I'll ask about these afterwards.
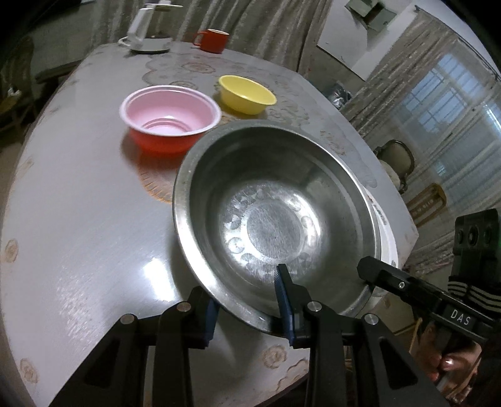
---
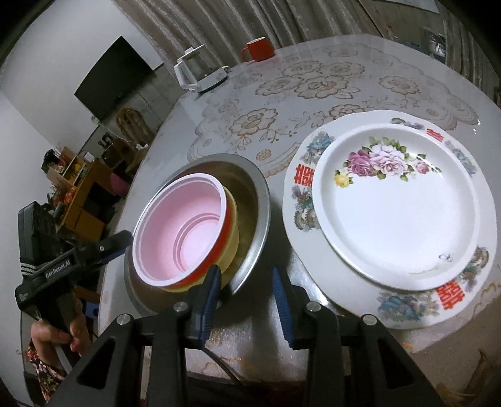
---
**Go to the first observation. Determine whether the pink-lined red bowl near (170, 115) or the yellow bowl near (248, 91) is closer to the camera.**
I'd say the pink-lined red bowl.

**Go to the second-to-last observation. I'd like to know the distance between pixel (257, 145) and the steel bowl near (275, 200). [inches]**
About 2.1 inches apart.

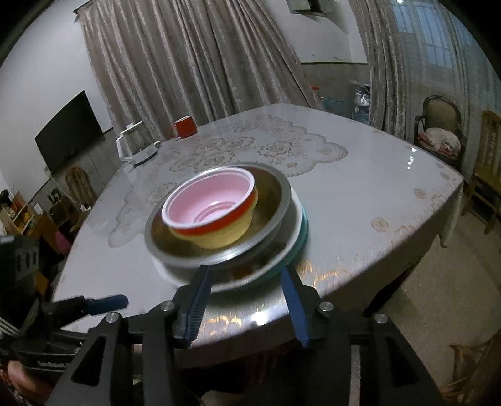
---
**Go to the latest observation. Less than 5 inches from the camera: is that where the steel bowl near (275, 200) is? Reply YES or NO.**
NO

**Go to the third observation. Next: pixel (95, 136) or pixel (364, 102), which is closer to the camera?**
Looks like pixel (95, 136).

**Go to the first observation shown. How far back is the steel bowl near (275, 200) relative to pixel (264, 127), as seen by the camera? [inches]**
The steel bowl near (275, 200) is 1.3 inches farther back.

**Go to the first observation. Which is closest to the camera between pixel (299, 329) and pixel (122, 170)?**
Pixel (299, 329), it seems.

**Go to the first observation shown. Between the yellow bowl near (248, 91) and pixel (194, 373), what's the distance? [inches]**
That's roughly 16.8 inches.

